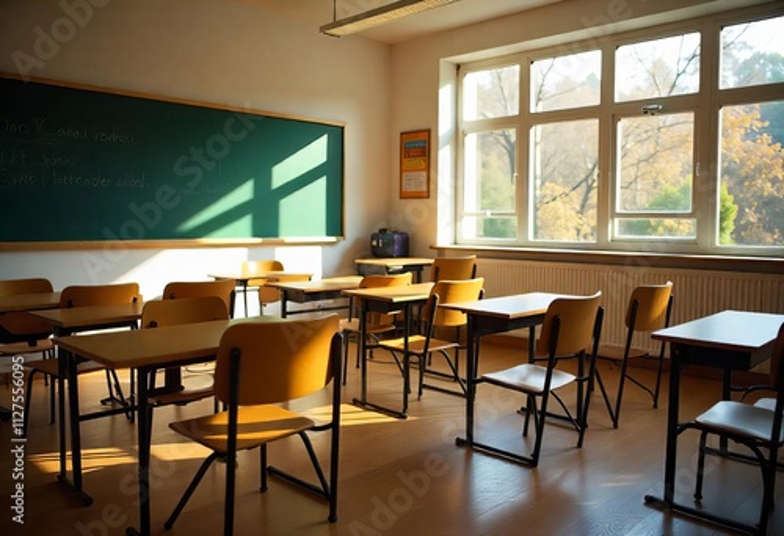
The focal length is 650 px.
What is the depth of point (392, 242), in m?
6.812
